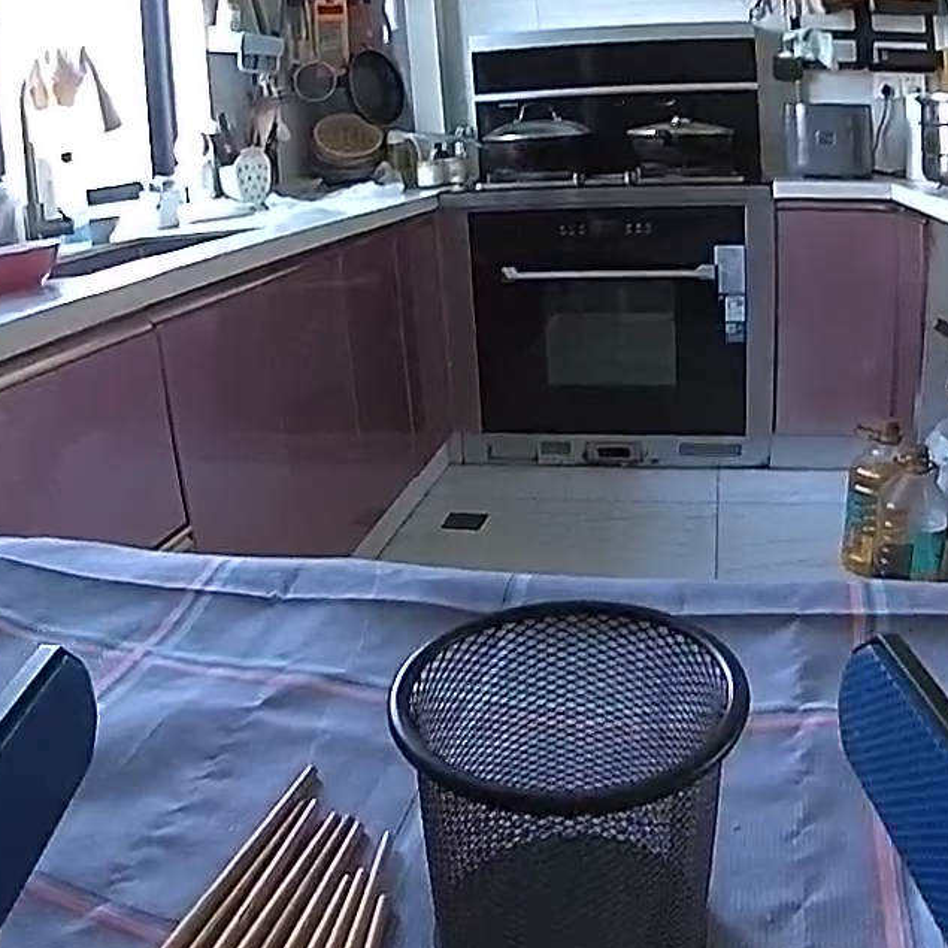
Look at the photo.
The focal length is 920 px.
Q: the built-in oven at (617,305) how wide
A: 0.83 meters
Q: Measure the bamboo chopstick at (227,884) to the built-in oven at (617,305), straight line.
A: 2.32 meters
Q: camera to the bamboo chopstick at (227,884) distance pls
A: 0.27 meters
Q: From the camera, how far is the built-in oven at (617,305)?
A: 2.49 meters
